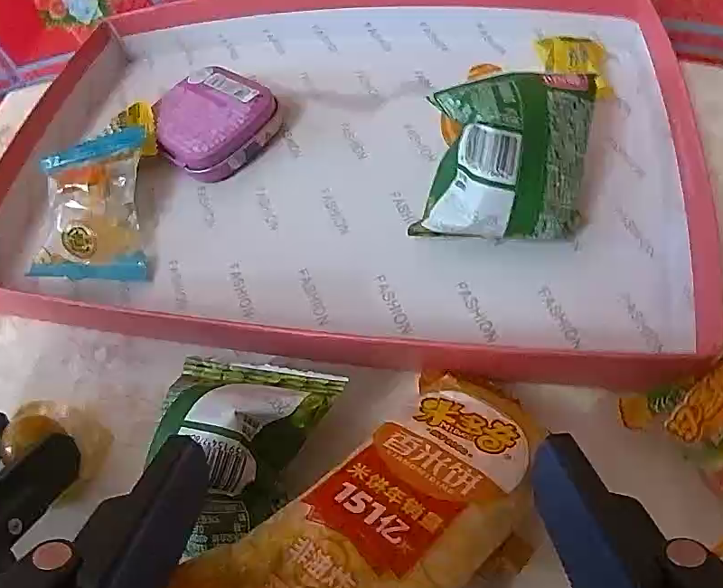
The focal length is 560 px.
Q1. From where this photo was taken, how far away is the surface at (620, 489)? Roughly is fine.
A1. Its depth is about 134 mm.

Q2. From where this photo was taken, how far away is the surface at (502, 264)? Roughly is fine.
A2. The depth is 173 mm.

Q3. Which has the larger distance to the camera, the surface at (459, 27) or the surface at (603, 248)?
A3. The surface at (459, 27) is further.

